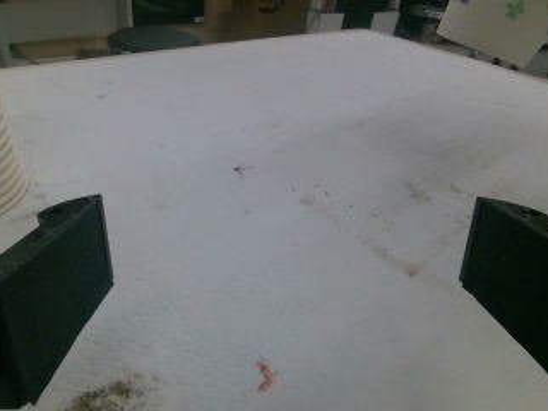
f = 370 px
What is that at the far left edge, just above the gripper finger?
It's a whitish, ribbed object that looks like a stack of cups, partly cut off by the edge of the picture.
Now determine: the surface at x=405, y=293 or the small orange scrap seen at x=268, y=377, which is farther from the camera?
Comparing how far the surface at x=405, y=293 and the small orange scrap seen at x=268, y=377 are from the camera, the farther is the surface at x=405, y=293.
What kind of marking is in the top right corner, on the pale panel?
A green clover-like shape
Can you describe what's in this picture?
A dark two-fingered gripper is held over a mostly bare, stained white tabletop, with a stool and other furnishings in the background.
